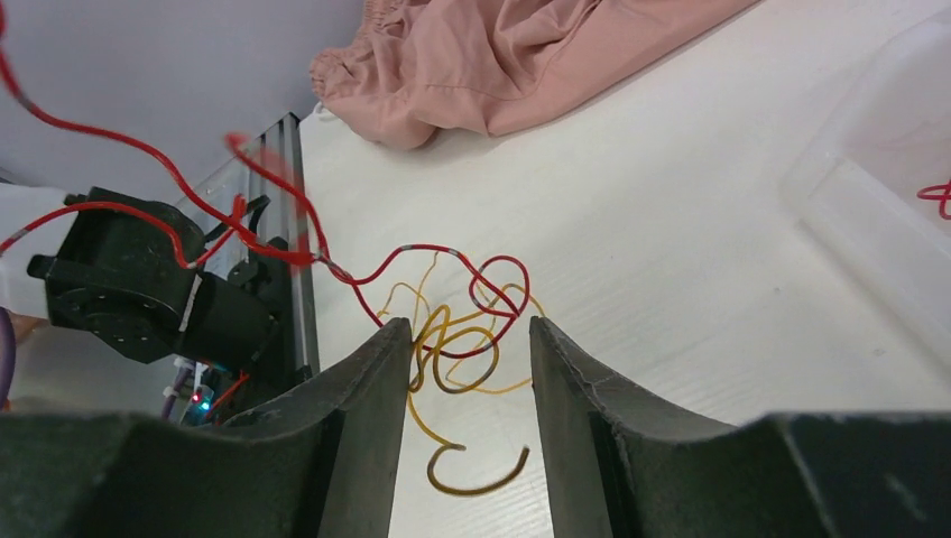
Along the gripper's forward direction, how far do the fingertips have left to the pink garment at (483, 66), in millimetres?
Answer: Approx. 258mm.
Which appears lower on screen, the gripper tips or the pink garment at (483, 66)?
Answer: The gripper tips.
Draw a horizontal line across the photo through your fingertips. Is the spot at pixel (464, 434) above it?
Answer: No.
